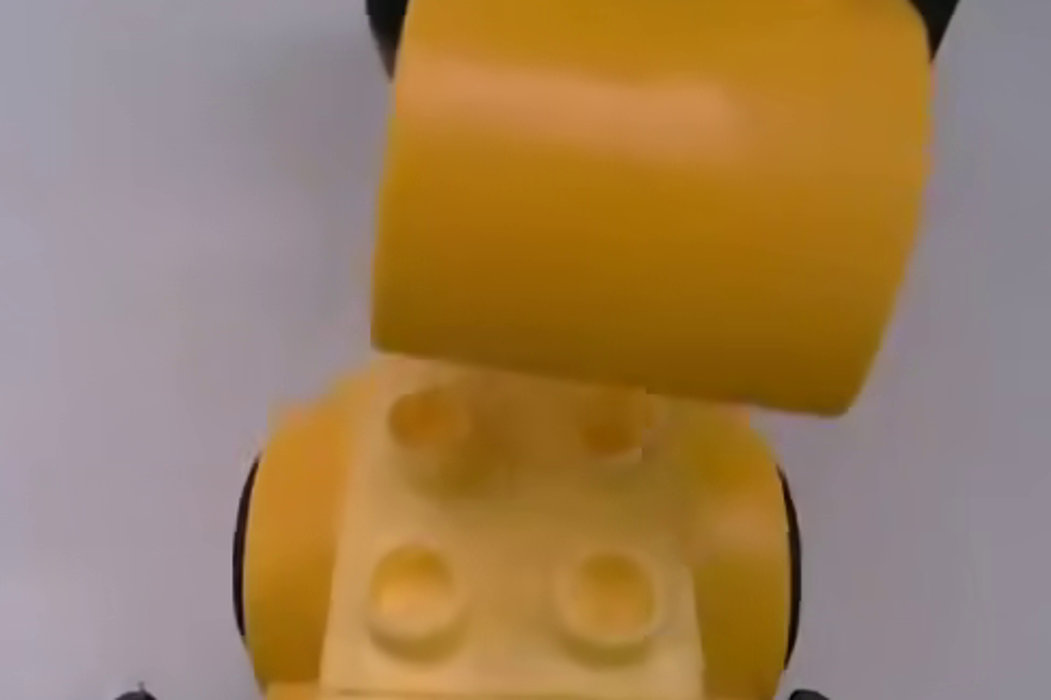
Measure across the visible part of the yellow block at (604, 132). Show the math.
True span ~ 3.2 cm
Edges: (396, 107), (924, 172)
Span in pixels = sqrt((924 - 396)**2 + (172 - 107)**2) = 532 px
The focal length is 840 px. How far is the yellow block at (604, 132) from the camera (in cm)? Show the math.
Distance = focal length * true span / span in pixels = 840 * 3.2 / 532 = 5.1 cm
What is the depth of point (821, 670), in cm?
10.7
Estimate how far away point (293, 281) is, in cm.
14.8
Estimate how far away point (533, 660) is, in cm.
6.7
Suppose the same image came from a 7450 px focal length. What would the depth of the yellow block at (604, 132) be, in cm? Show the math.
Distance = focal length * true span / span in pixels = 7450 * 3.2 / 532 = 44.8 cm
